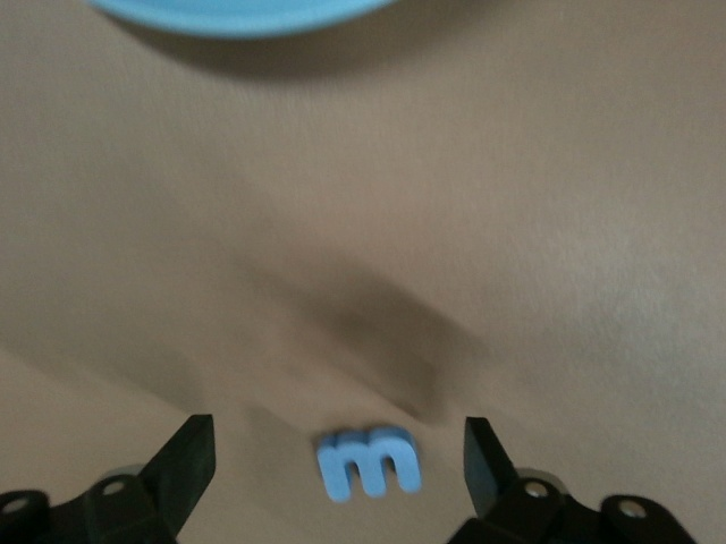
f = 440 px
the blue plate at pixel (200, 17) depth:
11.7 cm
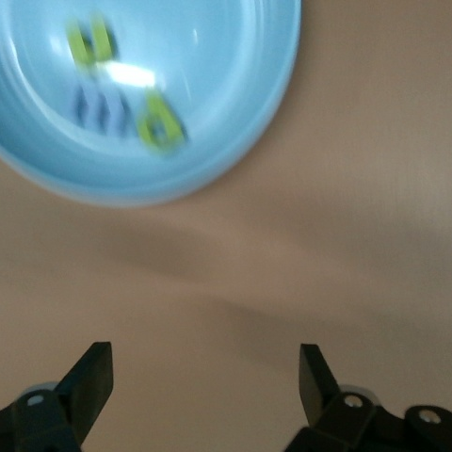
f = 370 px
the blue plate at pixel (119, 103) depth:
21.4 cm
